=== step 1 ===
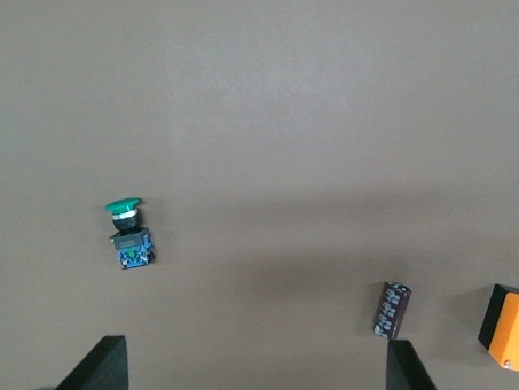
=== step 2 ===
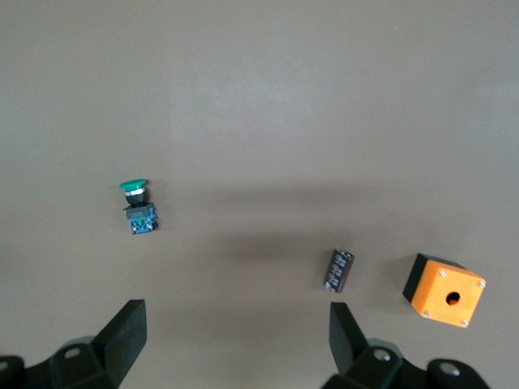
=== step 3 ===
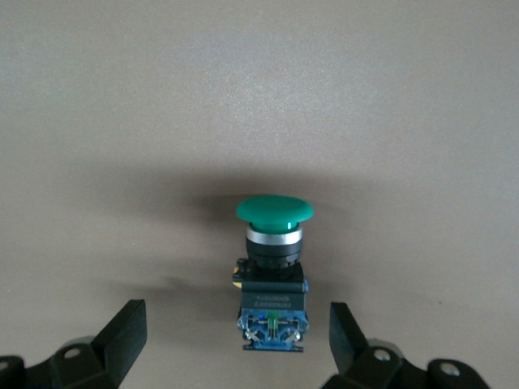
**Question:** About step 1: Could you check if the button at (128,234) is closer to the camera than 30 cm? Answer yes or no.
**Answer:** no

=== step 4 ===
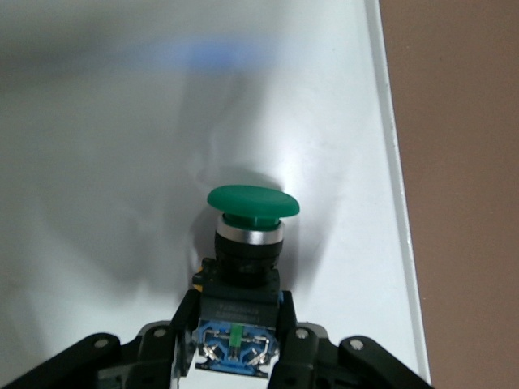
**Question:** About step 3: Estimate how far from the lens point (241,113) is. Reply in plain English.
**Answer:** Depth: 16.9 cm.

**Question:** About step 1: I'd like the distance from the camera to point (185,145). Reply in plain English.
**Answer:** The depth is 52.5 cm.

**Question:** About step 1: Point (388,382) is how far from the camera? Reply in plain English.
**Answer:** 14.1 cm, roughly.

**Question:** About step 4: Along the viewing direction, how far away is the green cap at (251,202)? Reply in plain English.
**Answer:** I'd say 12.3 cm.

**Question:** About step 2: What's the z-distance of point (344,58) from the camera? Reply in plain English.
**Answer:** The depth is 44.7 cm.

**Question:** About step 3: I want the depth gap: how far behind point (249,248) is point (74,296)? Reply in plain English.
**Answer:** 2.9 cm farther.

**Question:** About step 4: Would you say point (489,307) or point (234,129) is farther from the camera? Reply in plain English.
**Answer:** I think point (489,307).

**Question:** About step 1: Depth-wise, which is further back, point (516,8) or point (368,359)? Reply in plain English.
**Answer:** Point (368,359) sits farther back.

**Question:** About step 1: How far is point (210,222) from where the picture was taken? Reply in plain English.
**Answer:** Roughly 53.7 cm.

